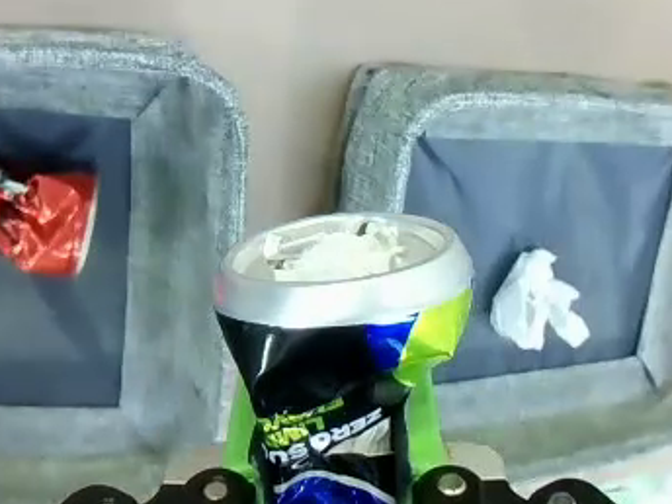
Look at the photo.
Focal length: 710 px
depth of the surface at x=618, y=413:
47.4 centimetres.
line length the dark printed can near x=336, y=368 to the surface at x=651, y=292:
41.6 centimetres.
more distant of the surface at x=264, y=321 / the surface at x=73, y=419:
The surface at x=73, y=419.
